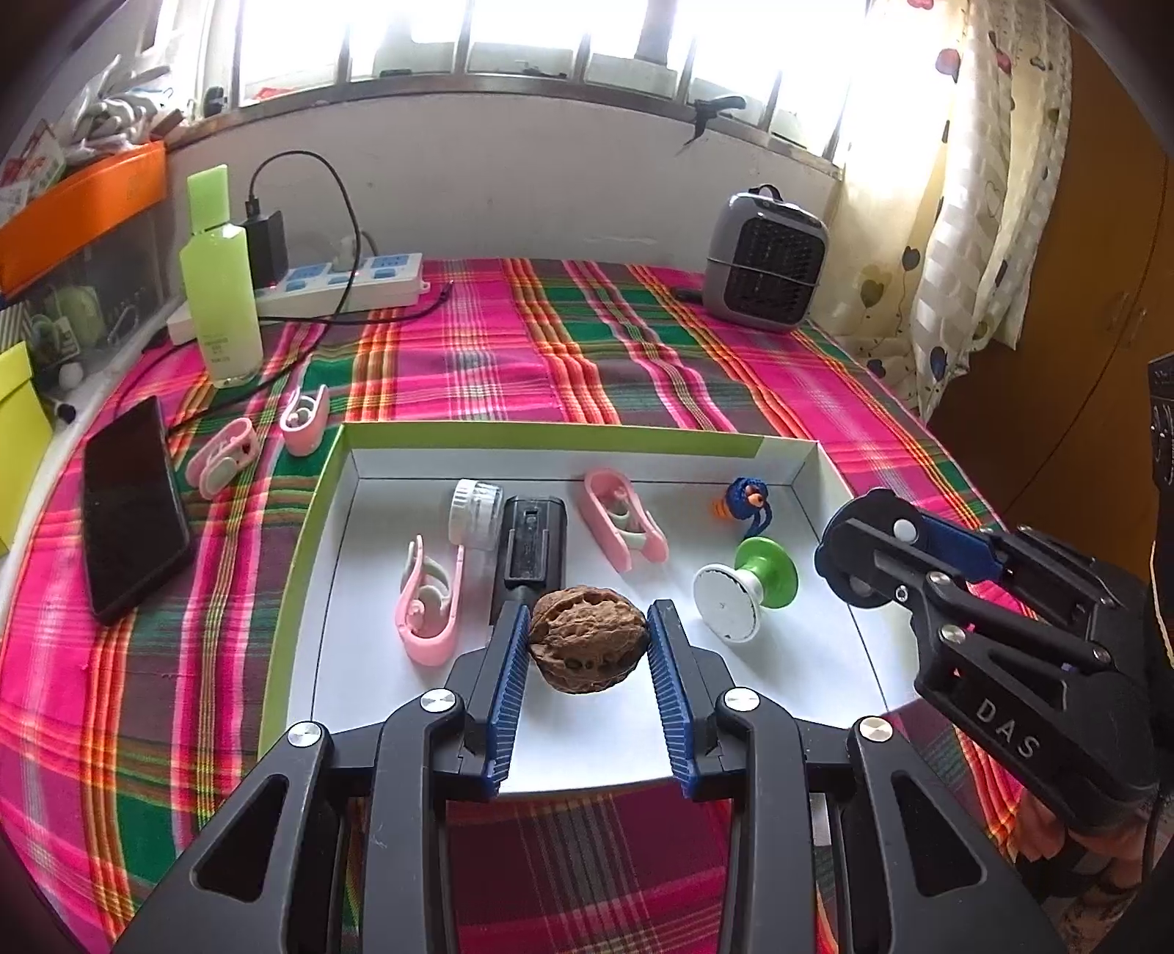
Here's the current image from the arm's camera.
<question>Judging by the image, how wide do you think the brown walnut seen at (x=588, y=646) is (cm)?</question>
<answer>Around 2.9cm</answer>
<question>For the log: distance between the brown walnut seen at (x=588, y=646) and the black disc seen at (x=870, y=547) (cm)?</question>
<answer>Around 10.2cm</answer>
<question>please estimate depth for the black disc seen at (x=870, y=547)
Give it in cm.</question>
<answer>Around 13.2cm</answer>
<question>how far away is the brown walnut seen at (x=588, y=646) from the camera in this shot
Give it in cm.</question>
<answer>Around 10.2cm</answer>
